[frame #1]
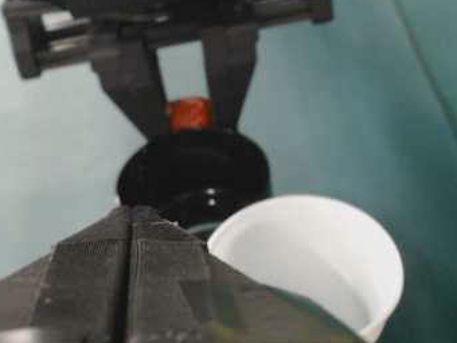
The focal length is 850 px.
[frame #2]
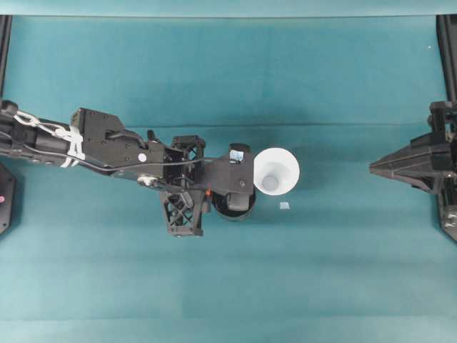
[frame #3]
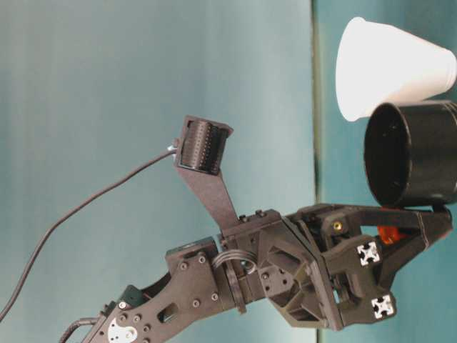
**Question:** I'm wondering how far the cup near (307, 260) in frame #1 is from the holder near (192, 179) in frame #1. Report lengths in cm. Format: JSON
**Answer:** {"answer_cm": 8.8}

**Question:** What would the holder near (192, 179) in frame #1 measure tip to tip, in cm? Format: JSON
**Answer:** {"answer_cm": 7.5}

